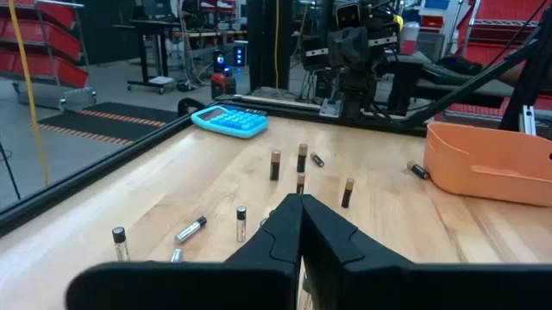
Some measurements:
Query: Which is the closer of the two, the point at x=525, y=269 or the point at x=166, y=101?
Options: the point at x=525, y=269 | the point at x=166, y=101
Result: the point at x=525, y=269
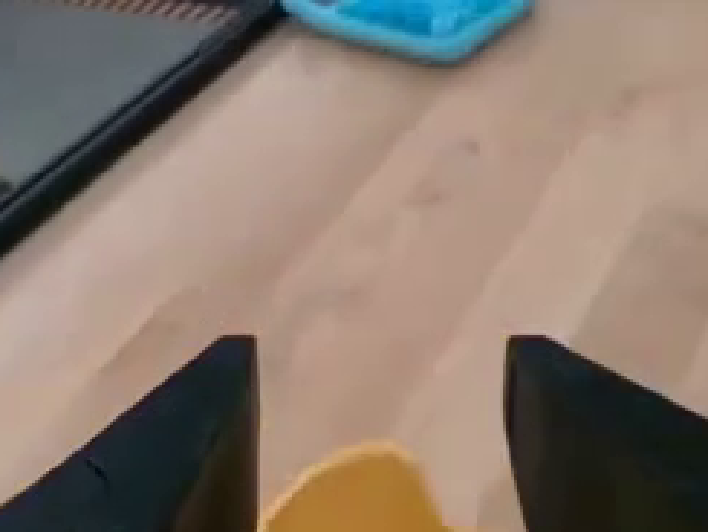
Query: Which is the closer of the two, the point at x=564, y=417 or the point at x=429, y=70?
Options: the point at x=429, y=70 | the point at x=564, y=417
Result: the point at x=564, y=417
